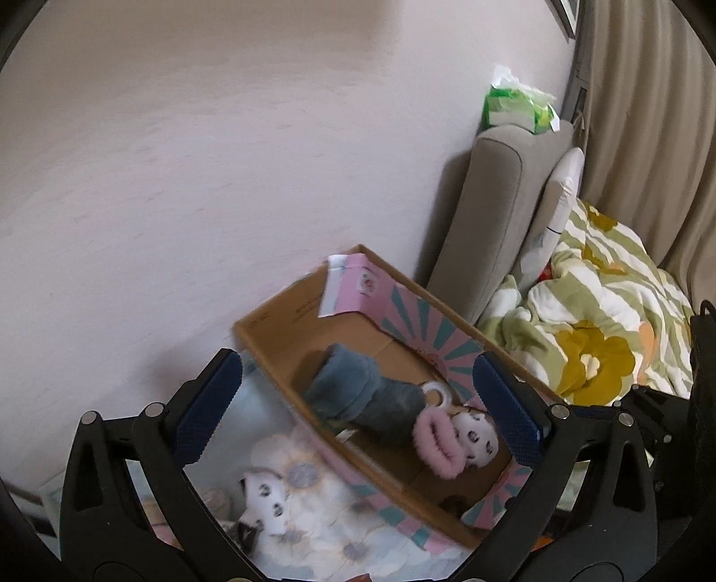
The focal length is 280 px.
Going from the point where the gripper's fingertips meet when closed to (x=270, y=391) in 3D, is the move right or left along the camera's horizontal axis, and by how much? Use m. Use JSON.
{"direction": "left", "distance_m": 0.106}

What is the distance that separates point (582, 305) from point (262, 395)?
0.67 m

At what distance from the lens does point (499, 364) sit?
0.09 m

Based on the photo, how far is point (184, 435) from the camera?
2.40 inches

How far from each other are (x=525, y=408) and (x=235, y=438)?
0.30 meters

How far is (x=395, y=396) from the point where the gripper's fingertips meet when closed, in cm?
14.5

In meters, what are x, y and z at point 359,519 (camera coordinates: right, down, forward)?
(0.000, 0.245, 0.207)

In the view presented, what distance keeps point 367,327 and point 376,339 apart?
20mm

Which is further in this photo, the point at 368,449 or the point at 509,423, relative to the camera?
the point at 368,449

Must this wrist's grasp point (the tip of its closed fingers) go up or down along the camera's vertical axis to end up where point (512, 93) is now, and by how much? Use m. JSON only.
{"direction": "up", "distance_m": 0.382}

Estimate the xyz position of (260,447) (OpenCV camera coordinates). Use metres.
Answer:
(-0.110, 0.183, 0.253)

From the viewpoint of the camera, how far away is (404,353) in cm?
34.5

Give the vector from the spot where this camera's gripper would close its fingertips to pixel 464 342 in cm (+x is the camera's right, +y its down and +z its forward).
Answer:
(10.9, 2.6, 13.4)

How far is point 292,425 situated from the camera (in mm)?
277

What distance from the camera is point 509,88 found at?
1.173 feet

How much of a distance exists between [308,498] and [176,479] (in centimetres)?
25.2

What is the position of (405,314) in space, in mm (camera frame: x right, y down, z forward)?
(54, 37, 319)

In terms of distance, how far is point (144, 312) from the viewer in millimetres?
144

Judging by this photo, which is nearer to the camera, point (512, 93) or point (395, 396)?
point (395, 396)

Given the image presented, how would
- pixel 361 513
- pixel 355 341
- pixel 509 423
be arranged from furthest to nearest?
1. pixel 355 341
2. pixel 361 513
3. pixel 509 423

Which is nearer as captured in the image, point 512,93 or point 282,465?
point 282,465

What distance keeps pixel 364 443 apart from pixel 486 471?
151 millimetres

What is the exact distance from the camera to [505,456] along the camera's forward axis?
0.25 metres

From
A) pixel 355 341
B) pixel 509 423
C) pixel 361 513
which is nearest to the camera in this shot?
pixel 509 423

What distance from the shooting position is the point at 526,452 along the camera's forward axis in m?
0.06

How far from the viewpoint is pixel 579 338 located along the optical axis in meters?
0.47

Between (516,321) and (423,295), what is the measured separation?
0.37 metres
